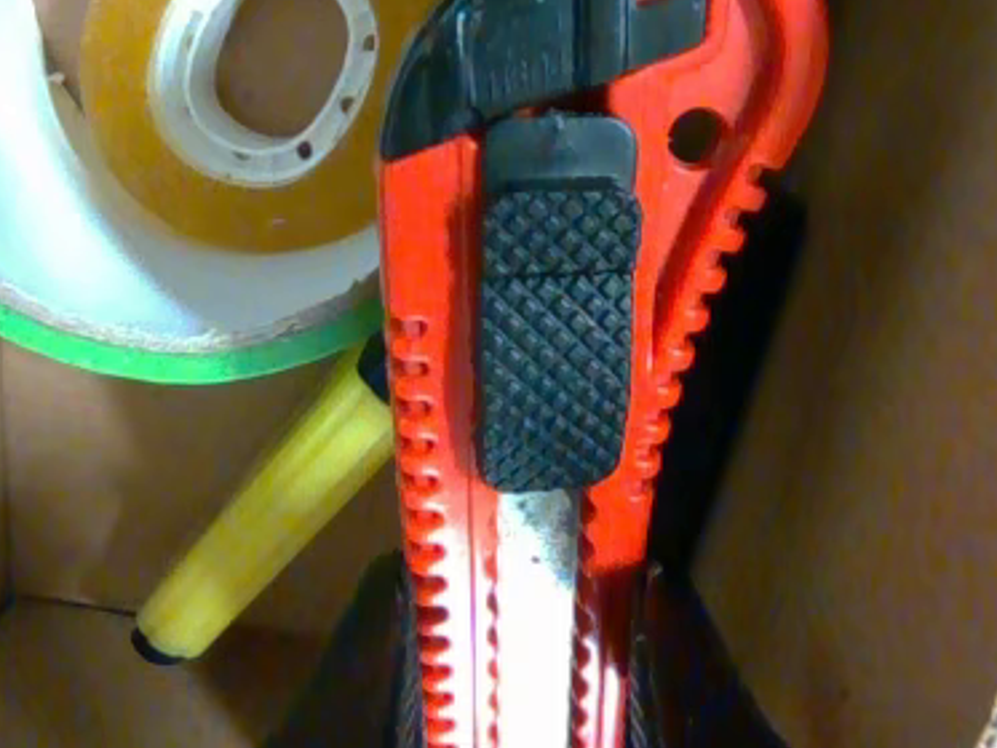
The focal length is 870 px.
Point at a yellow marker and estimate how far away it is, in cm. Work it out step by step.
Pixel: (330, 452)
Edge pixels: (247, 484), (311, 537)
Span in the image = √((311 - 247)² + (537 - 484)²) = 83 px
Real span ≈ 1.3 cm
Depth = focal length × real span / span in the image = 870 × 1.3 / 83 = 13.6 cm
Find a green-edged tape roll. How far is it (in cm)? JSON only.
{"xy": [159, 367], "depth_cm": 11.4}
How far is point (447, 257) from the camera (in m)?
0.072
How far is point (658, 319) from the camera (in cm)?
7.9
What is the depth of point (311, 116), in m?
0.147
